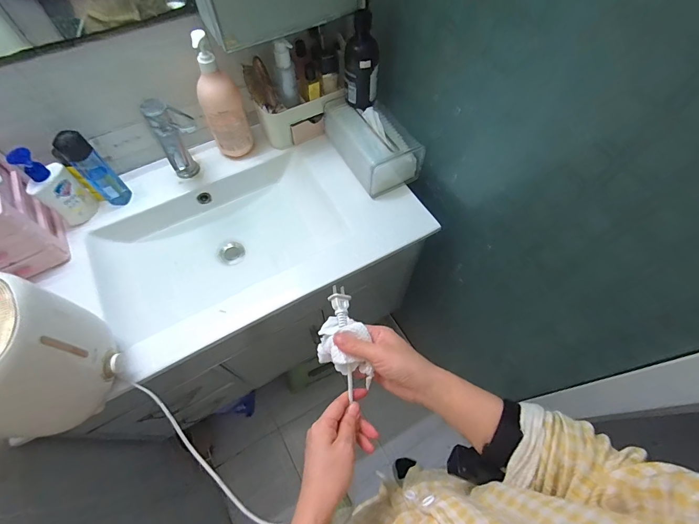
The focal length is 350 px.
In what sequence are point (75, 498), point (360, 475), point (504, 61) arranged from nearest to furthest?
point (504, 61)
point (75, 498)
point (360, 475)

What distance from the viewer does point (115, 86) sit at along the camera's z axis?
64.4 centimetres

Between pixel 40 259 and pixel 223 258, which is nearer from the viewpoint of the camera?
pixel 40 259

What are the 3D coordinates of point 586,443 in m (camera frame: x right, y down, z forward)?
(0.229, 0.175, 0.336)

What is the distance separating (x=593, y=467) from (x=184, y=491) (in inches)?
37.59

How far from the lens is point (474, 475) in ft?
1.259

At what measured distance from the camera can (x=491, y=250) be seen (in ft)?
2.182

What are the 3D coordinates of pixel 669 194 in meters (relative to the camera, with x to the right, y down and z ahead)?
(0.323, -0.069, 0.352)

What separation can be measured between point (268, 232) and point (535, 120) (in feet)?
1.916

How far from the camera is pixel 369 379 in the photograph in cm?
42.2

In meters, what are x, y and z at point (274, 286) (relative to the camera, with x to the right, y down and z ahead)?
(-0.164, 0.055, 0.763)

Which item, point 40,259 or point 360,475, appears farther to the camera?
point 360,475

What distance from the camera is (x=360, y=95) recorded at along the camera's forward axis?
717 millimetres

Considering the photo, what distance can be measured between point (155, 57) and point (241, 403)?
1.122 metres

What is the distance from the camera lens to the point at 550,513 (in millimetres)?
290

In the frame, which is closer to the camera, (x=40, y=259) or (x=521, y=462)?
(x=521, y=462)

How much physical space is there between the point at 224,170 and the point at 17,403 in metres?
0.550

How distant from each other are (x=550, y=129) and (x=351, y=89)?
412 mm

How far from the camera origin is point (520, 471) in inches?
13.57

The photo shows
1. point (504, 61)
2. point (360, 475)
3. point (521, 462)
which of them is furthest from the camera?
point (360, 475)

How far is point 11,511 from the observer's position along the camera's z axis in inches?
19.11

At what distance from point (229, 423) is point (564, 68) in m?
1.354

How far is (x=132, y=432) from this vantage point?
83.1 centimetres
